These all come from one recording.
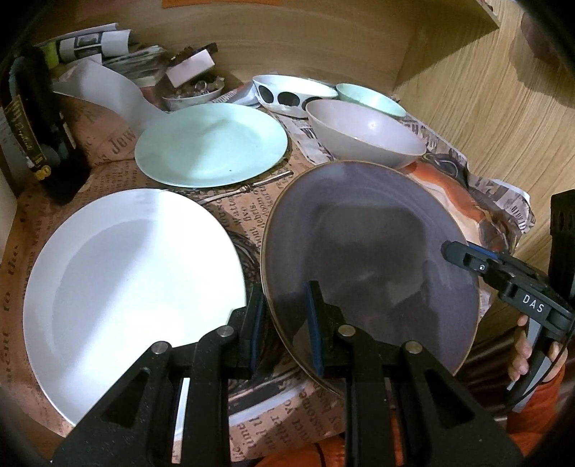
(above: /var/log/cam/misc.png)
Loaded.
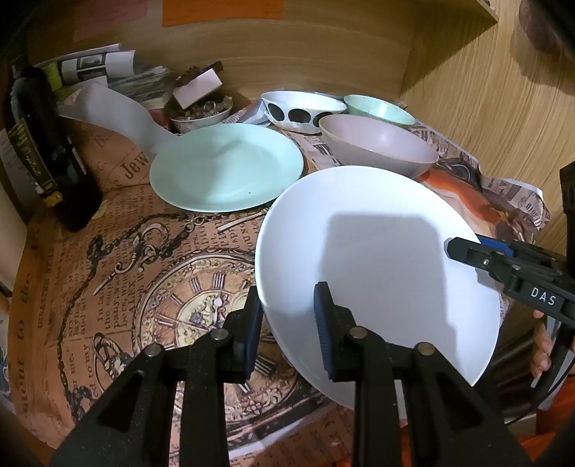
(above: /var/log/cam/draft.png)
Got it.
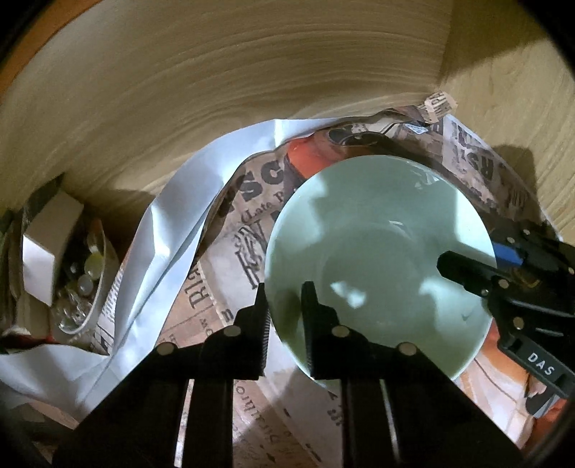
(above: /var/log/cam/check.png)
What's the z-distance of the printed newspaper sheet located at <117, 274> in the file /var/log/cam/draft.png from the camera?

Approx. 6.2 inches.

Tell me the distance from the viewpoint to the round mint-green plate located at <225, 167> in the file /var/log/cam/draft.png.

Approx. 10.2 inches.

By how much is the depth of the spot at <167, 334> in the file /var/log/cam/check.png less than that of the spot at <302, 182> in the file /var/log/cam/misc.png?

1.9 inches.

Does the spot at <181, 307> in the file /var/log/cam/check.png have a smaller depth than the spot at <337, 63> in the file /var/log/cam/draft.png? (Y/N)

Y.

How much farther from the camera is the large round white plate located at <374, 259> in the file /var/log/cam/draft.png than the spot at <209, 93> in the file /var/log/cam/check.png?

2.1 inches.

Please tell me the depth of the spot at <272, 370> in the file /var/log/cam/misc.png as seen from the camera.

Approx. 4.9 inches.

